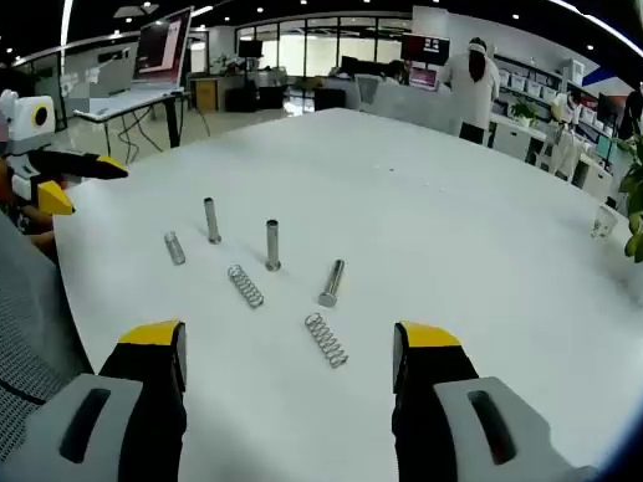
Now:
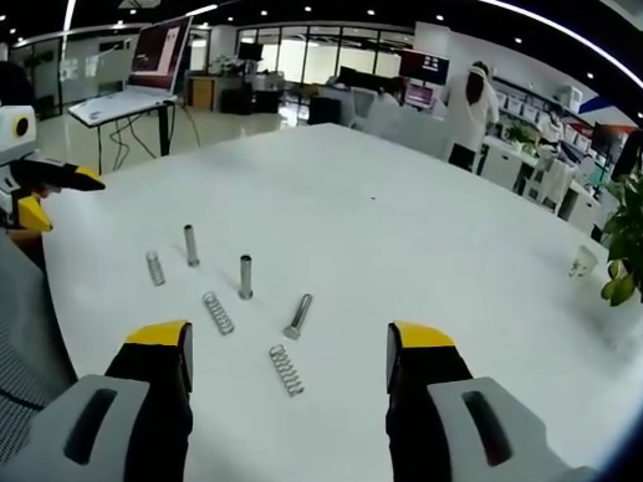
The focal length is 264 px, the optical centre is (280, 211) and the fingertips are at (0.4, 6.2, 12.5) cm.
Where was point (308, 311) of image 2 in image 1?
[341, 276]
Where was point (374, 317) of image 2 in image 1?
[406, 285]
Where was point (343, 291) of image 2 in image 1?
[375, 256]
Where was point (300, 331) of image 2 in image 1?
[336, 297]
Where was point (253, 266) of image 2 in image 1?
[278, 235]
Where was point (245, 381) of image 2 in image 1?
[280, 355]
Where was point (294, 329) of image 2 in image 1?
[329, 296]
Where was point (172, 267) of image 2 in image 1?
[192, 246]
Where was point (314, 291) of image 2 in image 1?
[344, 257]
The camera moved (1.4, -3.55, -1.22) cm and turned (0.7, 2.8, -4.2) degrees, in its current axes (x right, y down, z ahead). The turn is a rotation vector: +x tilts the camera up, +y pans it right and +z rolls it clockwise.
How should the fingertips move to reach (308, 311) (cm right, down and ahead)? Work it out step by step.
Match in image 1: (341, 276)
Lens distortion: too large to triangulate
Estimated depth ≈ 28.5 cm
Right of the camera ≈ 3.2 cm
Down from the camera ≈ 11.4 cm
Offset = (right, down, depth) - fingertips = (3.2, 11.4, 28.5) - (0.4, 6.2, 12.5) = (2.8, 5.2, 16.0) cm
If I closed now, would that point be between the fingertips? no
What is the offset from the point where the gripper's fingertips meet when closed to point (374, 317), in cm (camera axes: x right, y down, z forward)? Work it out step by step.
Match in image 1: (406, 285)
Lens distortion: too large to triangulate
Estimated depth ≈ 28.0 cm
Right of the camera ≈ 11.2 cm
Down from the camera ≈ 12.6 cm
Offset = (right, down, depth) - fingertips = (11.2, 12.6, 28.0) - (0.4, 6.2, 12.5) = (10.8, 6.4, 15.5) cm
If I closed now, would that point be between the fingertips? no
